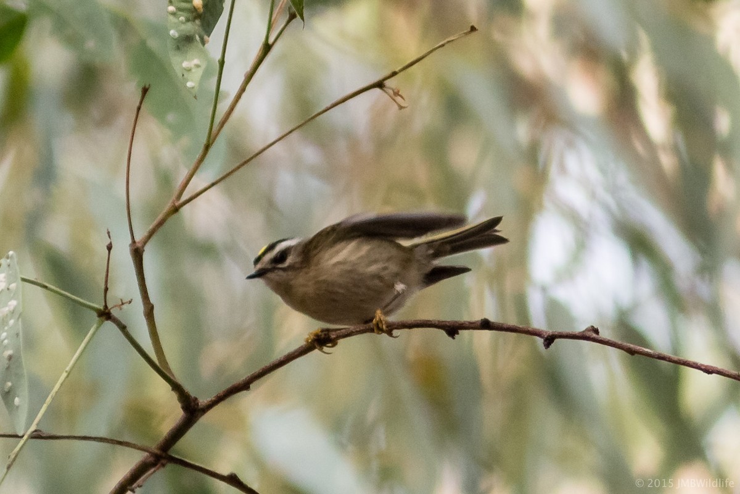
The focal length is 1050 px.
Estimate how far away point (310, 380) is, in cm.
44.6
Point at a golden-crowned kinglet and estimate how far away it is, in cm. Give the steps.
Location: (369, 263)
Endpoints: (247, 277), (502, 237)
Size in the image = sqrt((502 - 247)**2 + (277 - 237)**2) = 258 px
True size ~ 9.8 cm
Distance = focal length * true size / size in the image = 1050 * 9.8 / 258 = 39.9 cm
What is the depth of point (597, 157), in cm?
44.3
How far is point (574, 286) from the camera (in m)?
0.43
